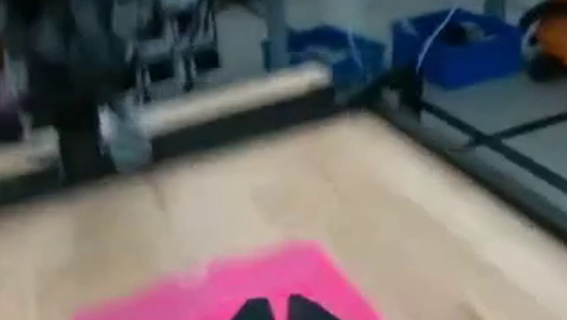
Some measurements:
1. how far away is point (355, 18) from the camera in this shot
3070 millimetres.
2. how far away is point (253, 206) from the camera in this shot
574 millimetres.
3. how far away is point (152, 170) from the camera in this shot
649 millimetres.
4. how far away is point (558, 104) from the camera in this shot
2335 millimetres.
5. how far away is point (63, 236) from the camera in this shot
550 millimetres.
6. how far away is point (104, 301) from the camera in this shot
465 millimetres.
